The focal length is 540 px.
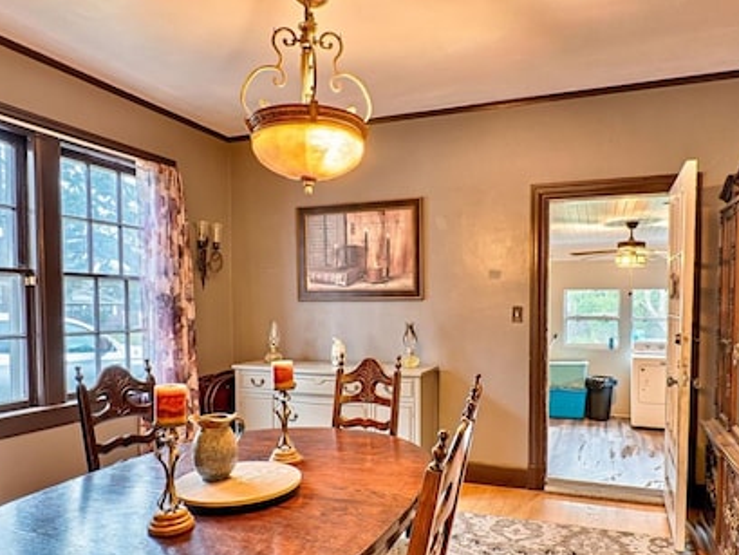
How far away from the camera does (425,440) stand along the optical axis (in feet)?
12.2

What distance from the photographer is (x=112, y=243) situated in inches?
140

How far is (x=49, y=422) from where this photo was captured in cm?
297

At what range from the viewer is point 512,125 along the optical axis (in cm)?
378

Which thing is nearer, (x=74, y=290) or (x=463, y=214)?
(x=74, y=290)

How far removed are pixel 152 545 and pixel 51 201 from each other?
2.44 metres

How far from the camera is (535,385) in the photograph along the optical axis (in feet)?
12.0

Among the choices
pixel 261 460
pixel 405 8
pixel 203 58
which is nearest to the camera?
pixel 261 460

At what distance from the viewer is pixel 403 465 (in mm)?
1913

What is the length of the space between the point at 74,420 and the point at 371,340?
2039 mm

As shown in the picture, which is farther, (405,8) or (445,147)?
(445,147)

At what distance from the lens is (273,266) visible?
14.6 ft

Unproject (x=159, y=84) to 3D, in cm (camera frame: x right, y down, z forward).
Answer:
(-131, -120, 341)

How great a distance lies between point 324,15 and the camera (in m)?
2.58

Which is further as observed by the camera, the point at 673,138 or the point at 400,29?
the point at 673,138

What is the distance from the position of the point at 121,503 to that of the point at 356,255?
9.20 feet

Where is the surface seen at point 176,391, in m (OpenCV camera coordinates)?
(-0.52, 0.31, 1.43)

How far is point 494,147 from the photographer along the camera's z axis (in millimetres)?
3822

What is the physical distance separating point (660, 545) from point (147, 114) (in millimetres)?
4114

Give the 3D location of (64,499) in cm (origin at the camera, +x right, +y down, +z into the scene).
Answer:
(-92, 67, 161)

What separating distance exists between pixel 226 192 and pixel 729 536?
159 inches

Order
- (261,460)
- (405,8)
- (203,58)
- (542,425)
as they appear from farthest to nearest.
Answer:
(542,425) → (203,58) → (405,8) → (261,460)

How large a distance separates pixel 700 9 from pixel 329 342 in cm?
310
